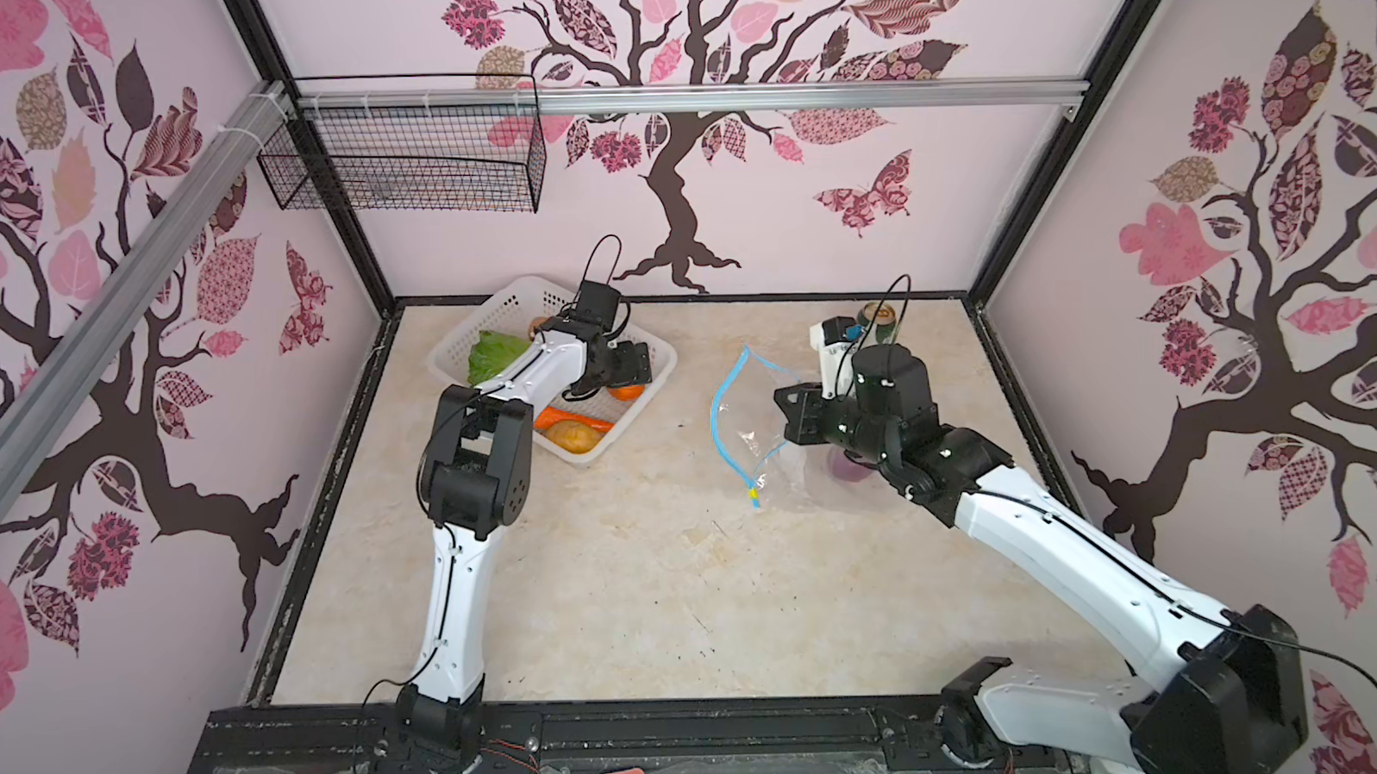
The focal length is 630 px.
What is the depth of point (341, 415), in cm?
113.8
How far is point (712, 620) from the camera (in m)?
0.857
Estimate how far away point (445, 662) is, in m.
0.643
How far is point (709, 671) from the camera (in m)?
0.818
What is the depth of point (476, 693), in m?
0.677
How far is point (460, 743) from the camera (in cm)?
66.5
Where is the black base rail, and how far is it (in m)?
(719, 742), 0.773 m
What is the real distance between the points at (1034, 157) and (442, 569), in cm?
109.9
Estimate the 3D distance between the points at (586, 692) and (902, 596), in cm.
45.0
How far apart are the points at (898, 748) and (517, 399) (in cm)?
61.6
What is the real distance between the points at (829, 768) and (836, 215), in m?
0.866
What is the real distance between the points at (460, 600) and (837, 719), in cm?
49.8
